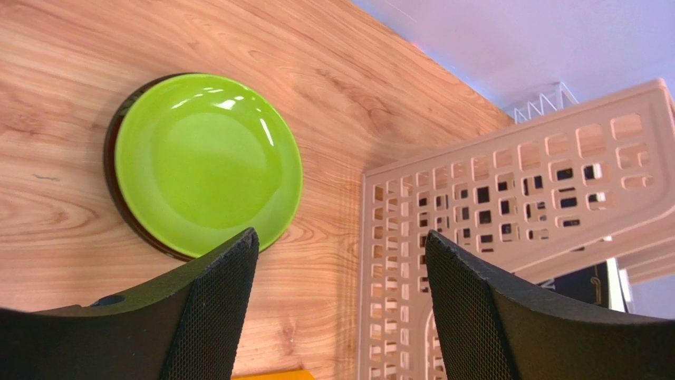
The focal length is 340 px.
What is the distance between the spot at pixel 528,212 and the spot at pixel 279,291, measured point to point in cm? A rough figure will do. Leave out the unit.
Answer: 22
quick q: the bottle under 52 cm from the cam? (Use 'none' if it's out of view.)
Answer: none
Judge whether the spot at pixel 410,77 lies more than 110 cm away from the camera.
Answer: no
